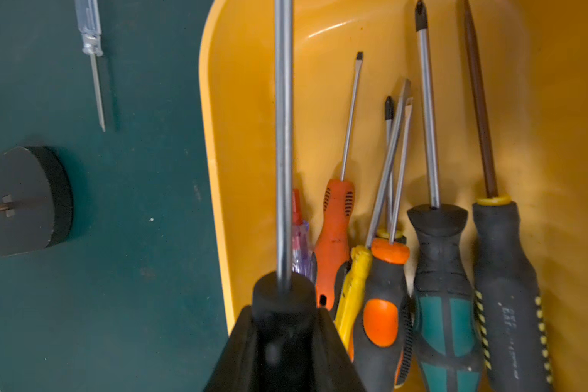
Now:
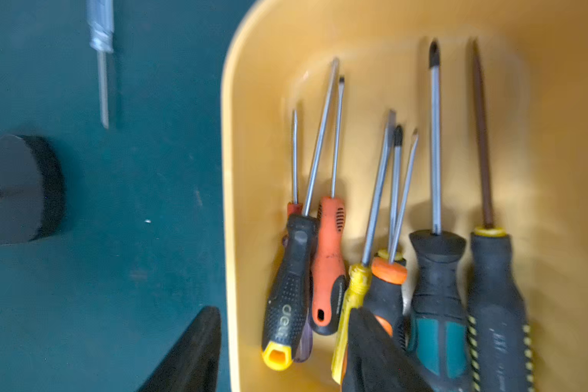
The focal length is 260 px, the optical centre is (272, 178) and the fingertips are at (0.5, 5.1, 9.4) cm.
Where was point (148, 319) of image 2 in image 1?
[161, 318]
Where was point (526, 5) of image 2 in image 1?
out of view
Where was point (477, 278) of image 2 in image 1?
[482, 250]
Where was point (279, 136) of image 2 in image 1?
[269, 122]
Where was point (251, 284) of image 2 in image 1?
[248, 274]
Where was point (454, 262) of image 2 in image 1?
[455, 235]
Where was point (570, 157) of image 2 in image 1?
[578, 109]
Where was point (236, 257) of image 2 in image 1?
[228, 247]
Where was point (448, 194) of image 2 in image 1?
[448, 165]
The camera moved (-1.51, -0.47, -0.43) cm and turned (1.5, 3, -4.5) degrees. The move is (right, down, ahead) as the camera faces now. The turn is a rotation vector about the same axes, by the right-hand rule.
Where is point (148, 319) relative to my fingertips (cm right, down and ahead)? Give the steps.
Match in image 1: (161, 318)
Lens distortion: small
Corrected for the turn = (161, 318) rotated by (-1.5, -3, 4.5) degrees = (131, 321)
Parallax in x = 131 − 148 = -17 px
Pixels from centre = 131 − 272 = -141 px
Depth = (focal length × move right − pixels from centre × move ahead) / parallax = (260 × (-1.51) − (-141) × (-0.43)) / (-17) = (-392.6 − 60.63) / (-17) = -453.23 / (-17) = 26.7 cm
Right of the camera ≈ -12.8 cm
Down from the camera ≈ 13.6 cm
Offset = (right, down, depth) − fingertips = (-12.8, 13.6, 26.7) − (0.5, 5.1, 9.4) = (-13.3, 8.5, 17.3) cm
Between the fingers? no
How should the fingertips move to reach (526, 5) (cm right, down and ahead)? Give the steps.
Match in image 1: out of view, so can't triangulate
Depth by eye ≈ 12.2 cm
Right of the camera ≈ 12.0 cm
Down from the camera ≈ -7.6 cm
Offset = (right, down, depth) − fingertips = (12.0, -7.6, 12.2) − (0.5, 5.1, 9.4) = (11.5, -12.7, 2.8) cm
Between the fingers? no
